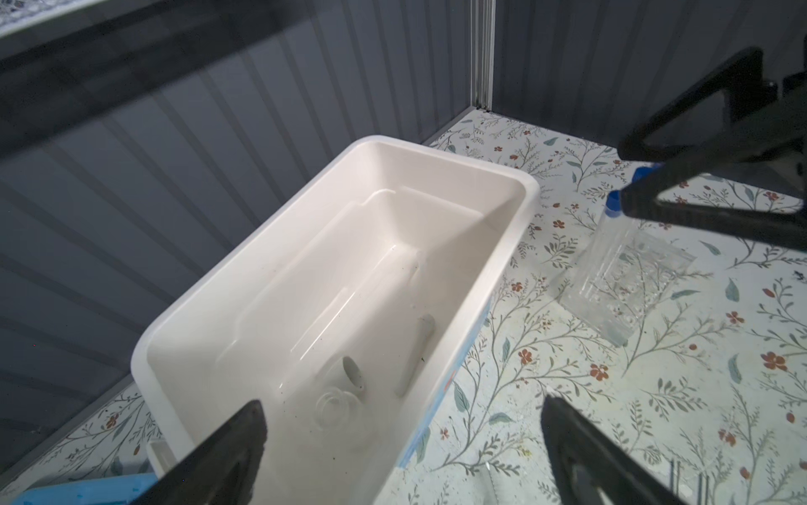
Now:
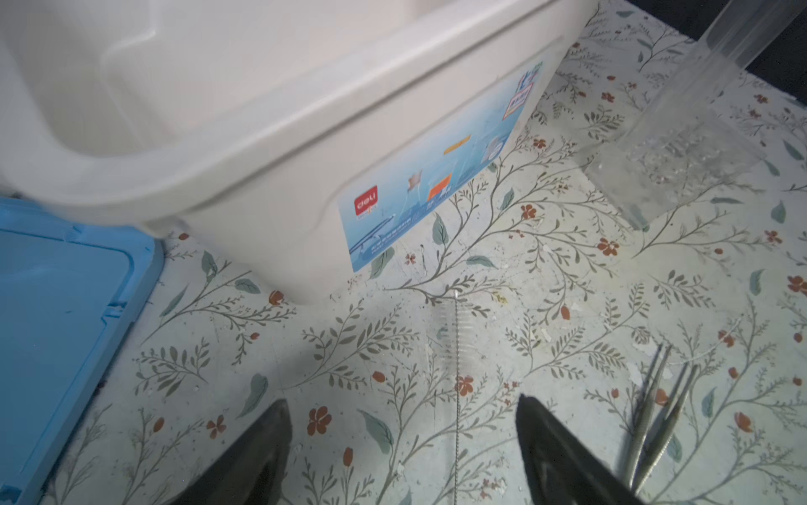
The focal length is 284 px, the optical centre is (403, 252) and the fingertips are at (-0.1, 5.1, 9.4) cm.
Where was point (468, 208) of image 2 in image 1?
[477, 368]
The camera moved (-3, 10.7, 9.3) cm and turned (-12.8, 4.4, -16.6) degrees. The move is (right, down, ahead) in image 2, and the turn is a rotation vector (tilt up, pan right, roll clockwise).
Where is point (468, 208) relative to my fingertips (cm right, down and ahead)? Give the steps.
Match in image 1: (477, 368)
Lens distortion: small, but non-square pixels can throw off triangulation
Depth by eye: about 27.5 cm
Right of the camera: about 6.2 cm
Down from the camera: about -4.0 cm
From the fingertips = (right, down, depth) - fingertips = (6.2, -4.0, 27.5) - (-0.1, 5.1, 9.4) = (6.3, -9.1, 18.1) cm
Is that point where the fingertips would close? no
